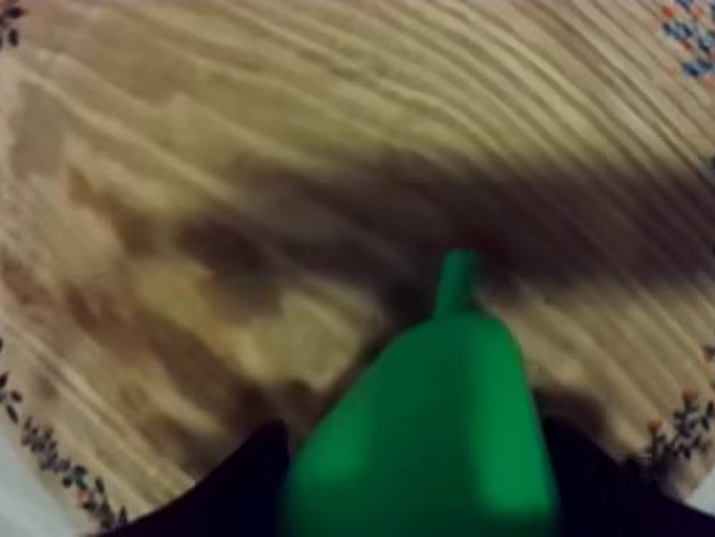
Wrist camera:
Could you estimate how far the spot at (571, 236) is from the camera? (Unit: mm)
150 millimeters
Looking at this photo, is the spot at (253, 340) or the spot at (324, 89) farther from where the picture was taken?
the spot at (253, 340)
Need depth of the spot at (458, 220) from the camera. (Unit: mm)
158 millimeters
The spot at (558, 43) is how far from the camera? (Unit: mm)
139 millimeters
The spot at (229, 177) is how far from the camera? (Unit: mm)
172 millimeters
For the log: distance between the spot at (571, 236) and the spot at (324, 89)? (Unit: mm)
84 millimeters
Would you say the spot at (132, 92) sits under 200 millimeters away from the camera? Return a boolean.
true
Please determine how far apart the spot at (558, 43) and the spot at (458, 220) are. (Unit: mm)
60 millimeters
